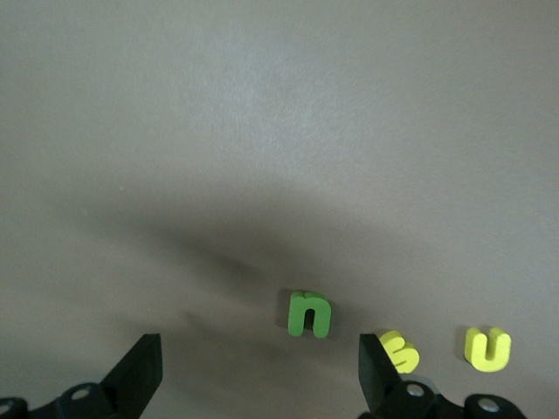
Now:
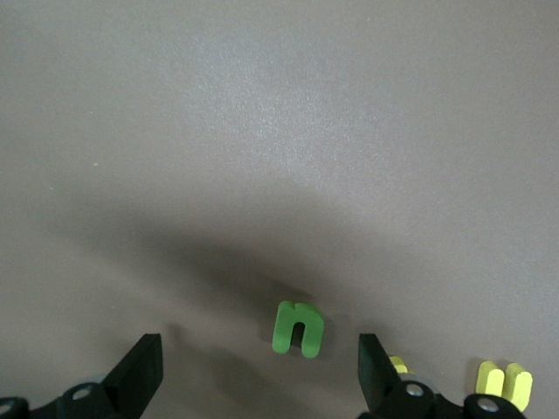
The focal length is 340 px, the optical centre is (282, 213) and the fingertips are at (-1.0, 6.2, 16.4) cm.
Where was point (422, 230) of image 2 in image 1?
[409, 221]
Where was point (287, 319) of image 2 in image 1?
[299, 307]
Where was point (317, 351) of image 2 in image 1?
[327, 332]
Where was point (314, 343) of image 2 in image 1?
[323, 326]
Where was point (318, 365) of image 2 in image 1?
[328, 344]
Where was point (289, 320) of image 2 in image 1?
[301, 308]
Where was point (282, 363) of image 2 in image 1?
[297, 343]
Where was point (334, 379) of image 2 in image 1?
[343, 354]
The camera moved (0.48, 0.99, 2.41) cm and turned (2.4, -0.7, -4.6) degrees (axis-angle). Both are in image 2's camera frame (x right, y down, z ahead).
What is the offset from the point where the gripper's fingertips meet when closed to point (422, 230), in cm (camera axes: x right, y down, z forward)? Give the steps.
Match in image 1: (409, 221)
Lens distortion: small
Without the rotation = (409, 221) rotated by (-2.4, 0.7, 4.6) degrees = (412, 246)
Parallax in y = 246 − 230 = 16 px
Pixels from centre = 246 − 213 = 33 px
Depth = (focal length × move down − pixels from centre × move ahead) / parallax = (340 × 0.99 − 33 × 2.41) / 16 = (336.6 − 79.53) / 16 = 257.07 / 16 = 16.1 cm
Right of the camera = (x − centre x) × depth / focal length = (422 − 282) × 16.1 / 340 = 6.6 cm
Down from the camera = (y − centre y) × depth / focal length = (230 − 213) × 16.1 / 340 = 0.8 cm
Offset = (right, down, depth) − fingertips = (6.6, 0.8, 16.1) − (-1.0, 6.2, 16.4) = (7.6, -5.4, -0.3) cm
If I closed now, would that point be between the fingertips? no
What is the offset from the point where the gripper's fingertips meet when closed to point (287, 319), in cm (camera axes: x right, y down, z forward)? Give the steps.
Match in image 1: (299, 307)
Lens distortion: small
Without the rotation = (299, 307) rotated by (-2.4, 0.7, 4.6) degrees = (295, 324)
Parallax in x = 295 − 287 = 8 px, too small to triangulate
Depth ≈ 16.2 cm
Right of the camera = (x − centre x) × depth / focal length = (287 − 282) × 16.2 / 340 = 0.2 cm
Down from the camera = (y − centre y) × depth / focal length = (319 − 213) × 16.2 / 340 = 5.1 cm
Offset = (right, down, depth) − fingertips = (0.2, 5.1, 16.2) − (-1.0, 6.2, 16.4) = (1.2, -1.1, -0.2) cm
If I closed now, would that point be between the fingertips? maybe
